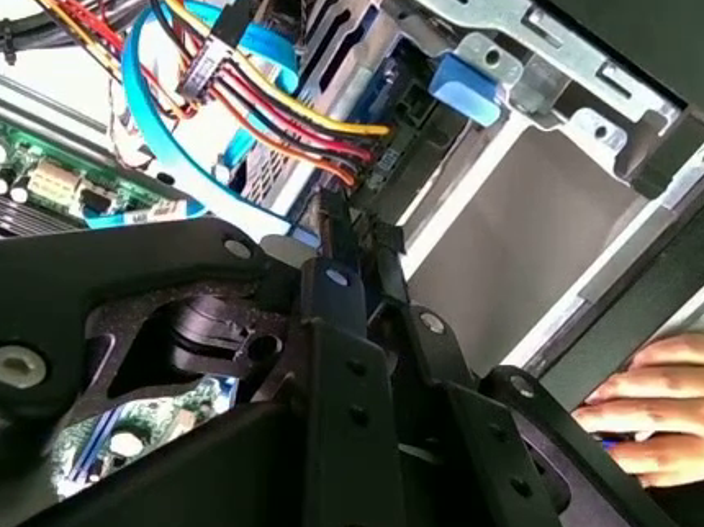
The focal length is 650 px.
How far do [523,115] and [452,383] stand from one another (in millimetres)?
83

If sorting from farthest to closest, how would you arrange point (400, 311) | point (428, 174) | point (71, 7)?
point (71, 7)
point (428, 174)
point (400, 311)

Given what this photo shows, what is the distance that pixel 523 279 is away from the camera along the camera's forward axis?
0.756 feet

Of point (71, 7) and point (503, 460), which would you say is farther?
point (71, 7)

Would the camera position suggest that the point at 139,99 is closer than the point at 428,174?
Yes

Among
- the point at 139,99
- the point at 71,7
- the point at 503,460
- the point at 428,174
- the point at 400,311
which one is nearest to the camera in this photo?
the point at 503,460

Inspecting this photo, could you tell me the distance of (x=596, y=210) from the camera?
204 mm

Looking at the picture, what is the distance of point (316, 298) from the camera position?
10.9cm

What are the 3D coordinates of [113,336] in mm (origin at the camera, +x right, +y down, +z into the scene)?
(-34, 10, 89)

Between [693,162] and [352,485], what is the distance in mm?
135

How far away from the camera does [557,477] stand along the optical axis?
0.356ft

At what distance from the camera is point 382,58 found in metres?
0.162

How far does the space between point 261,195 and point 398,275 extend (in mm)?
76

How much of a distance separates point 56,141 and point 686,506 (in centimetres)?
50.5

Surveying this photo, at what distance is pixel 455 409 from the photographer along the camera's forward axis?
0.095 meters

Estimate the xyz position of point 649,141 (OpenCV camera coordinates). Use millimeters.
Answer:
(72, -30, 162)

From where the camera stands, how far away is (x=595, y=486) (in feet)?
0.337

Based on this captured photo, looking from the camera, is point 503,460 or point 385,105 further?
point 385,105

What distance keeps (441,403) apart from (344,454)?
3.0cm

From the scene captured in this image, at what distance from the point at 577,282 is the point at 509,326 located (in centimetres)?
4.7

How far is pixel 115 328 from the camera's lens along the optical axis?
0.088 metres

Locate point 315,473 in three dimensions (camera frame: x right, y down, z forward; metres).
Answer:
(-0.004, 0.023, 0.070)

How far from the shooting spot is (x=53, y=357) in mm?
69
